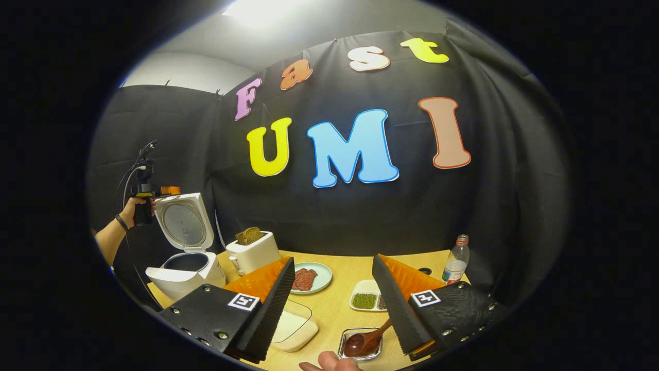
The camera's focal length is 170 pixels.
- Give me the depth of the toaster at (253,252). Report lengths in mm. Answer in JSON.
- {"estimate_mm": 533}
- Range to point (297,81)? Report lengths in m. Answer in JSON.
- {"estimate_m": 0.684}
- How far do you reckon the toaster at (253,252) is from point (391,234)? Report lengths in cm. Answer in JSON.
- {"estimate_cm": 52.7}
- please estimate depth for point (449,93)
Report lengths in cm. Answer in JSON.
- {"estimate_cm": 40.2}
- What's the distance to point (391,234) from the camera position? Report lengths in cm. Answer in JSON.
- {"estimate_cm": 56.9}
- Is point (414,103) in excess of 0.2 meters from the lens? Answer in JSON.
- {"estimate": true}
